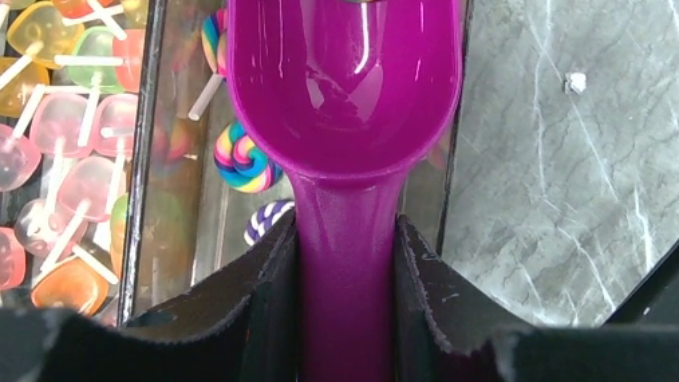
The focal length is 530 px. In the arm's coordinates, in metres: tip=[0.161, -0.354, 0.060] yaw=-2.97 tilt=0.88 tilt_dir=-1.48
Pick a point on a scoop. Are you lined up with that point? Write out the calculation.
Scoop: at (343, 87)
Where the gripper would land if lowered straight down: (352, 223)
Gap right in the picture ~ -0.003 m
Gap up in the picture ~ 0.039 m
Picture right, in the arm's axes = (cos(yaw), sin(yaw)) = (cos(-2.97), sin(-2.97)) = (-0.985, -0.171)
Picture up, in the arm's axes = (-sin(yaw), cos(yaw)) = (0.171, -0.985)
Move = gap right * picture right + gap up * picture up = -0.003 * (-0.985, -0.171) + 0.039 * (0.171, -0.985) = (0.010, -0.038) m
New position = tip + move = (0.161, -0.354) + (0.010, -0.038) = (0.171, -0.392) m
Length of the move = sqrt(0.010**2 + (-0.038)**2) = 0.039 m
Lined up (within 0.02 m)? 0.039 >= 0.02, so no
